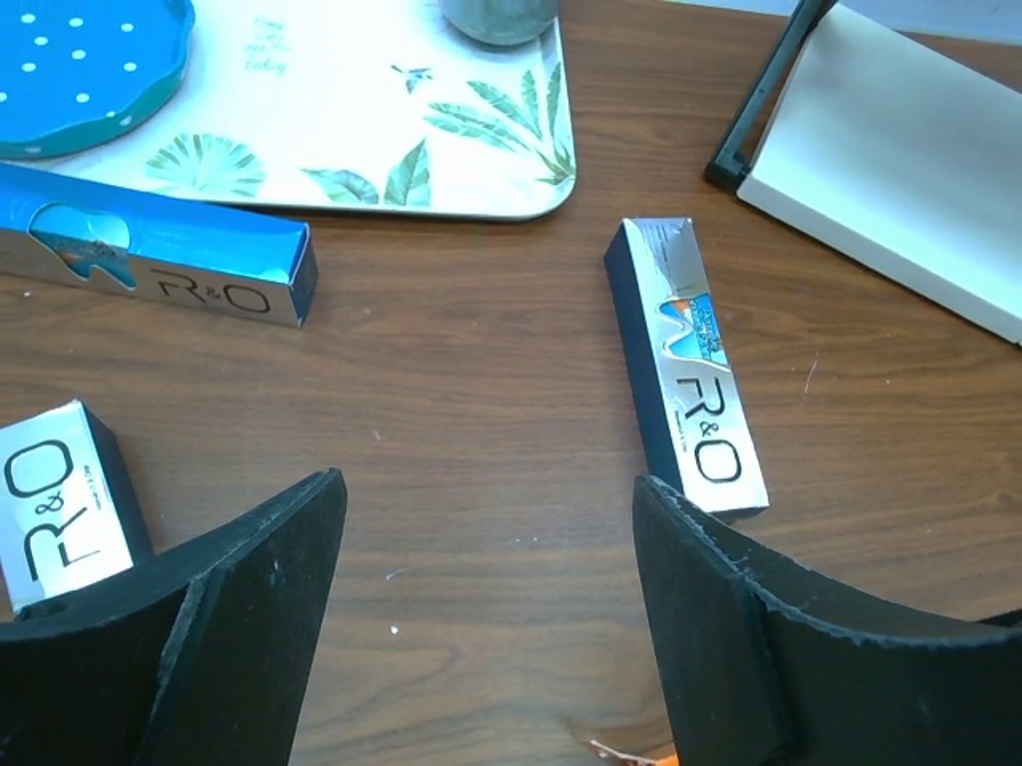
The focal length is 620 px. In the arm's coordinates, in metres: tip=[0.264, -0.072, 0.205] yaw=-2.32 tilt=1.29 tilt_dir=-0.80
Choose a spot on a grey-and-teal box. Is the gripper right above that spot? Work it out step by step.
Grey-and-teal box: pixel (75, 232)
Spot straight below the gripper: (446, 593)
Offset right in the image ≈ -0.198 m
Offset up in the image ≈ 0.166 m
Image right, in the arm's axes = (cos(yaw), sin(yaw)) = (cos(-2.32), sin(-2.32)) = (-0.681, -0.732)
Image up, in the arm's axes = (-sin(yaw), cos(yaw)) = (0.732, -0.681)
Move = offset right × image right + offset up × image up = -0.198 × (-0.681, -0.732) + 0.166 × (0.732, -0.681) = (0.256, 0.032) m
Target = tip + move = (0.264, -0.072) + (0.256, 0.032) = (0.520, -0.040) m
Length of the move = √(0.256² + 0.032²) = 0.258 m
Lined up (within 0.02 m)? 0.258 ≥ 0.02, so no
